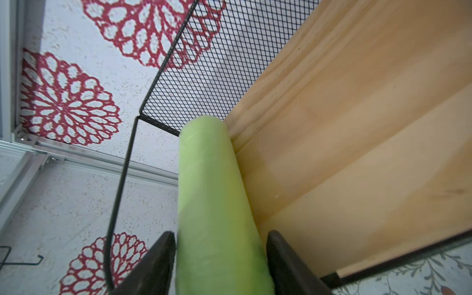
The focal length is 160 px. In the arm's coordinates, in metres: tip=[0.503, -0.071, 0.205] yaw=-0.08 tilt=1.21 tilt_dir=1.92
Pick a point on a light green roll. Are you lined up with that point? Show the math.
Light green roll: pixel (222, 263)
Going straight down, the gripper lands at: (224, 239)
Offset right in the picture ≈ 0.015 m
Offset up in the picture ≈ -0.010 m
Picture right, in the arm's axes = (cos(yaw), sin(yaw)) = (cos(-0.08), sin(-0.08)) = (0.997, -0.080)
Picture up, in the arm's axes = (-sin(yaw), cos(yaw)) = (0.080, 0.997)
Move = offset right × picture right + offset up × picture up = 0.015 × (0.997, -0.080) + (-0.010) × (0.080, 0.997) = (0.014, -0.011) m
Goal = tip + move = (0.503, -0.071) + (0.014, -0.011) = (0.517, -0.082) m
Distance to move = √(0.014² + (-0.011)²) = 0.018 m
Lined up (within 0.02 m)? 0.018 < 0.02, so yes
